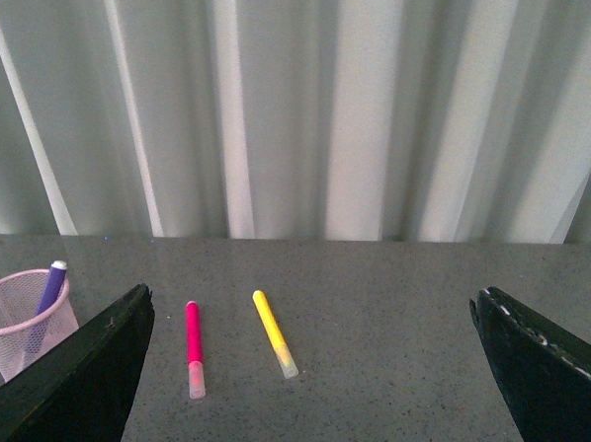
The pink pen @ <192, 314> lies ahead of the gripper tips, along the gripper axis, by 28 centimeters.
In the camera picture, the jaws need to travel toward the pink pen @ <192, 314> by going down.
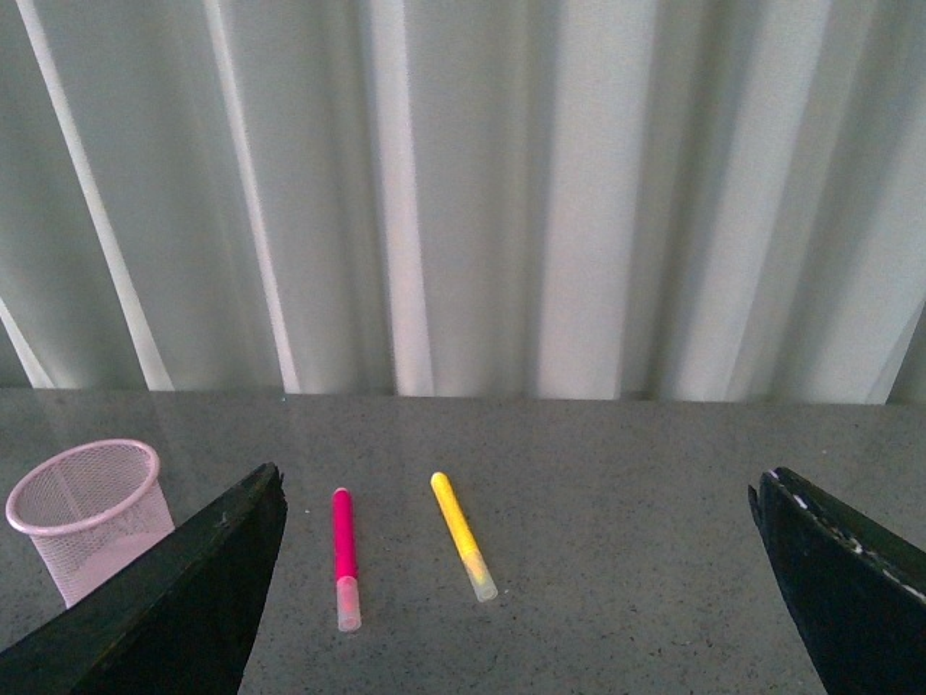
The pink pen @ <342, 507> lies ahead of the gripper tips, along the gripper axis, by 28 centimeters.
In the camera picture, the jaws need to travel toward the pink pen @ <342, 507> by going down.
